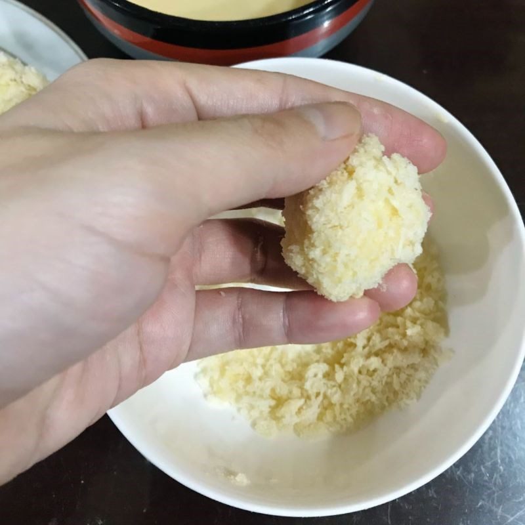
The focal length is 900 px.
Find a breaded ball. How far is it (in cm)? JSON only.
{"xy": [356, 222], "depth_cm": 21.9}
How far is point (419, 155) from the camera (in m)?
0.250
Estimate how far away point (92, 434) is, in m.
0.274
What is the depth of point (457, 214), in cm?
26.9
